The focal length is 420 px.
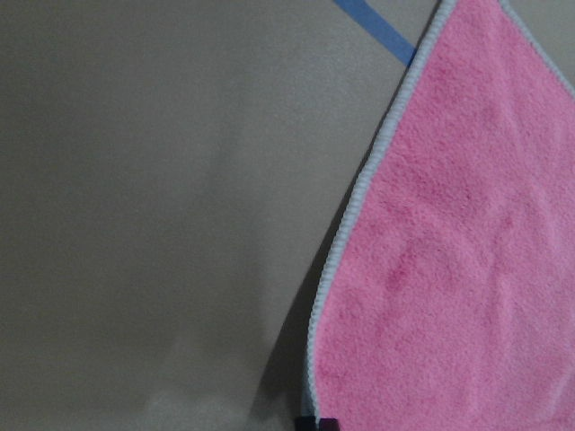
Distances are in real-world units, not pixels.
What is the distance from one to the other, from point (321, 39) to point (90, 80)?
0.297 feet

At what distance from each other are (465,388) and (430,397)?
25 mm

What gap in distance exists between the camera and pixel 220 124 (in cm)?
15.4

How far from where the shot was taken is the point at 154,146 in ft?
0.47

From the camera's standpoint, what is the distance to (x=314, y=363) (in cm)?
17.6

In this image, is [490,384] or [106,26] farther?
[490,384]

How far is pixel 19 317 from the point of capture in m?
0.13

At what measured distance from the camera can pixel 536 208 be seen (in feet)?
0.77

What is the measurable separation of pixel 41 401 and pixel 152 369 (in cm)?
3.5

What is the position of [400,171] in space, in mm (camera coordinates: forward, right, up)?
(191, 52, 21)

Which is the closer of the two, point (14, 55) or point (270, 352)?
point (14, 55)

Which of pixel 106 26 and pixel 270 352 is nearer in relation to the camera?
pixel 106 26

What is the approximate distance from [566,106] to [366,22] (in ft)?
0.50

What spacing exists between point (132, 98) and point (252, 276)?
7.8 centimetres

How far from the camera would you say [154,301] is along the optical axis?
0.483 ft

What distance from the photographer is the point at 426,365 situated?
0.20 m

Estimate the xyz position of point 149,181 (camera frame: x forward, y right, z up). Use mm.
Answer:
(144, -48, 12)

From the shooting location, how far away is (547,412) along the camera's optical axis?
0.834ft

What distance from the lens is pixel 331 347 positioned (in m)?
0.18

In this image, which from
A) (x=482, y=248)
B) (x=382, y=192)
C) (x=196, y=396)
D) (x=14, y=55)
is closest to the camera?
(x=14, y=55)

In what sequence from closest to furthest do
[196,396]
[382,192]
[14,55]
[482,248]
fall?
[14,55] → [196,396] → [382,192] → [482,248]

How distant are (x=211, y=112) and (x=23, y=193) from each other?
0.07 m

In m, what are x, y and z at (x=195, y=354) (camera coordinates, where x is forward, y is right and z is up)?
(0.155, -0.034, -0.051)
